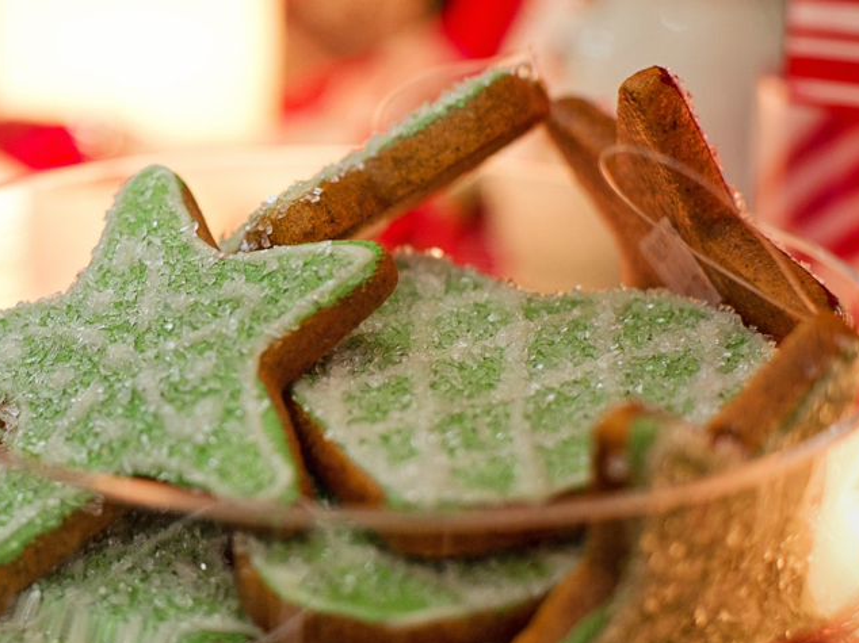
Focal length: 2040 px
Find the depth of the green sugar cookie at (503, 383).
Approx. 11.8 in.

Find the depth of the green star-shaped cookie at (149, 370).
Approx. 11.6 in.

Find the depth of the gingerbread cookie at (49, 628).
Approx. 11.1 in.

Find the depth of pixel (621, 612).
Approx. 10.2 in.

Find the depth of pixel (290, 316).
Approx. 11.7 in.

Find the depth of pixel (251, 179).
Approx. 16.0 in.

